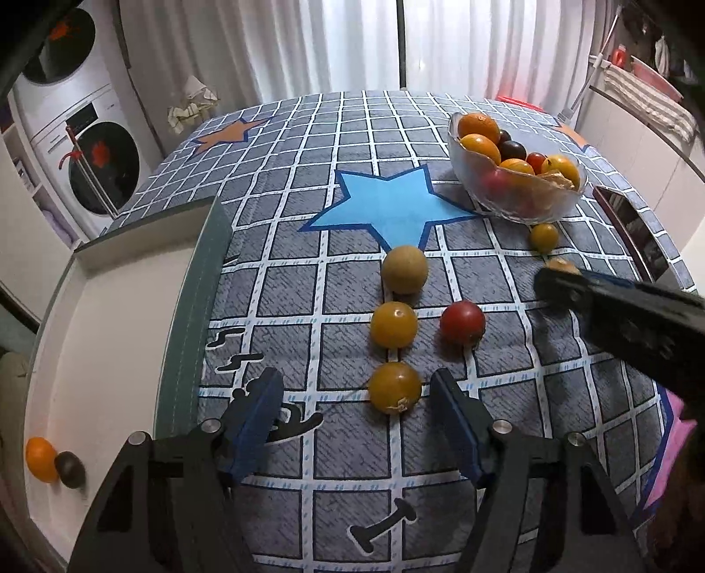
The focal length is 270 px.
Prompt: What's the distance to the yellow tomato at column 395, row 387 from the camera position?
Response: 10.5 centimetres

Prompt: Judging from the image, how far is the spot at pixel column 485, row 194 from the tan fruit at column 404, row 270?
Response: 9.7 centimetres

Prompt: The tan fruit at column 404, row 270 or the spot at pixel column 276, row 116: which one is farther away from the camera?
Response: The spot at pixel column 276, row 116

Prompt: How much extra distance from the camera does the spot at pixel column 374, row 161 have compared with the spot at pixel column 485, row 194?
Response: 6.6 centimetres

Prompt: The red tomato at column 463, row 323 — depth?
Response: 11.8 centimetres

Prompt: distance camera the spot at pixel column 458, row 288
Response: 14.9 centimetres

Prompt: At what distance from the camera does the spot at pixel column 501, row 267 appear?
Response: 15.5 centimetres

